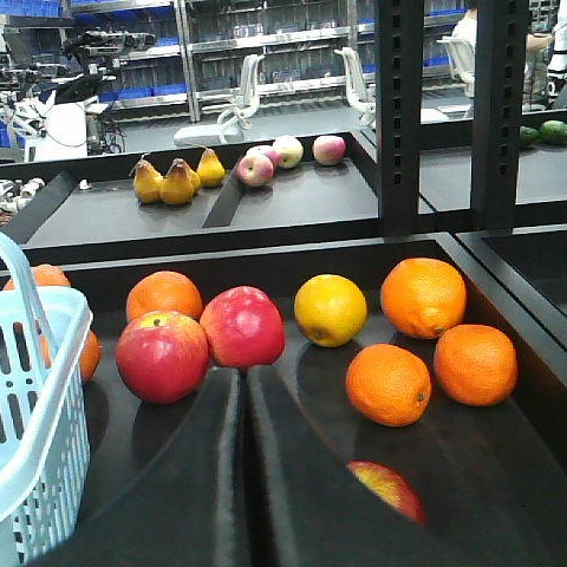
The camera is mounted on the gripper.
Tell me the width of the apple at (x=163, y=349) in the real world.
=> 0.095 m
